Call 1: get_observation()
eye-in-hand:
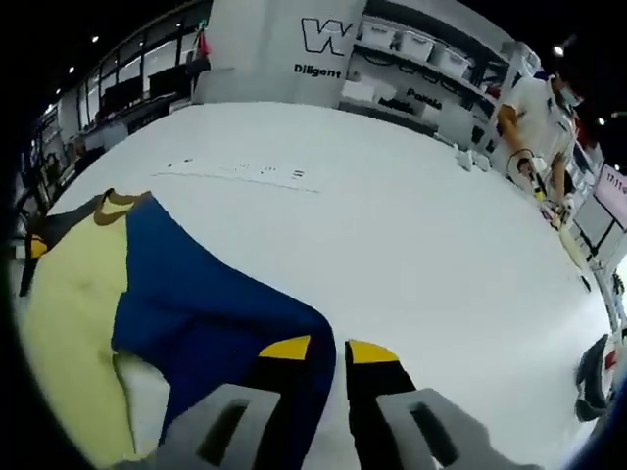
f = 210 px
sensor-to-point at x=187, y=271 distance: 14 cm
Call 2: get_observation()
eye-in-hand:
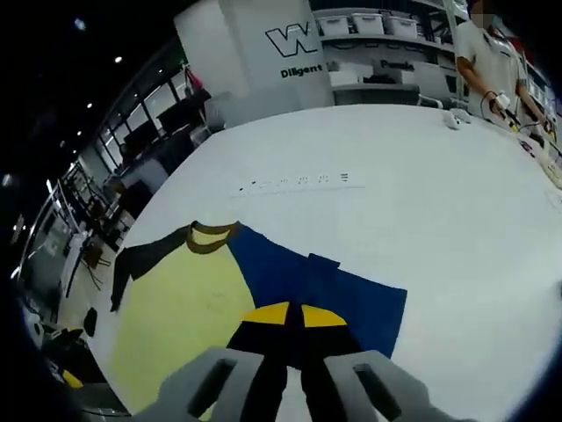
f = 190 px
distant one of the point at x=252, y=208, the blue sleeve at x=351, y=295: the point at x=252, y=208
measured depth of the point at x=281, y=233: 29 cm
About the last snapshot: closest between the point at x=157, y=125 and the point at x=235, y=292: the point at x=235, y=292
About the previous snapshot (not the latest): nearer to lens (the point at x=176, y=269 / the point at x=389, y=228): the point at x=176, y=269
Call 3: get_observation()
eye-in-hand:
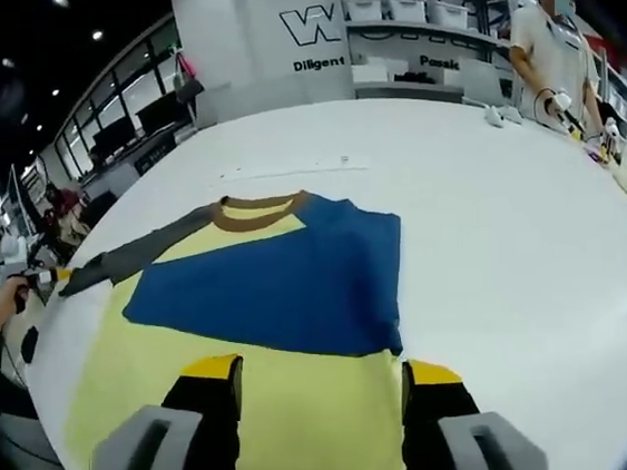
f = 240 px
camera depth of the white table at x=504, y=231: 20 cm
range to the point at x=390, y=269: 18 cm
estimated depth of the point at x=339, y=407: 12 cm
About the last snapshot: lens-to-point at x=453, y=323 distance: 15 cm
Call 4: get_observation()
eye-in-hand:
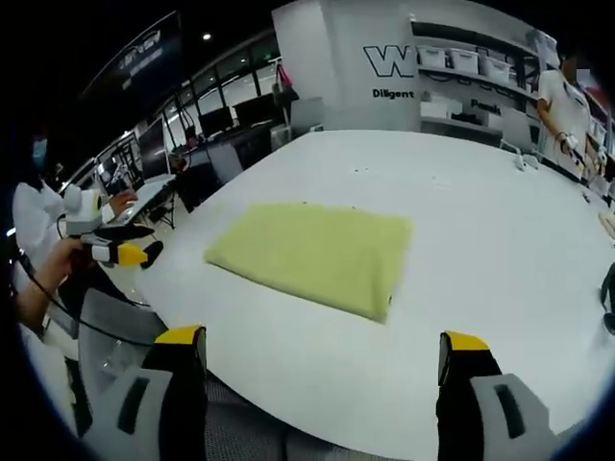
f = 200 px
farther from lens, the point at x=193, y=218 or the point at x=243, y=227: the point at x=193, y=218
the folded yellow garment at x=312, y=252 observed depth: 34 cm
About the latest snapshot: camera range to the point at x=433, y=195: 42 cm
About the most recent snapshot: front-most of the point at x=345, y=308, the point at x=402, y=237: the point at x=345, y=308
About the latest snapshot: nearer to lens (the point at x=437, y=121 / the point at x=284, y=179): the point at x=284, y=179
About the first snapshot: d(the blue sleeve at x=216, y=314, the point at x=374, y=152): 40 cm
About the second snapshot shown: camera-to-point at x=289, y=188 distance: 37 cm
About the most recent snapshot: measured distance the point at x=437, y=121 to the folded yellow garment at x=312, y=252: 200 cm
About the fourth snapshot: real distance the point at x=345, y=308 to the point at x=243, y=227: 31 cm
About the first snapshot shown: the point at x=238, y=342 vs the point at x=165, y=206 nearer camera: the point at x=238, y=342
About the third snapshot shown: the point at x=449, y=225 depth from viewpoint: 22 cm
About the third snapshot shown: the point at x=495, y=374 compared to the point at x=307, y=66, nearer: the point at x=495, y=374
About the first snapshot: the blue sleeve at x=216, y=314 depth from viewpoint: 12 cm
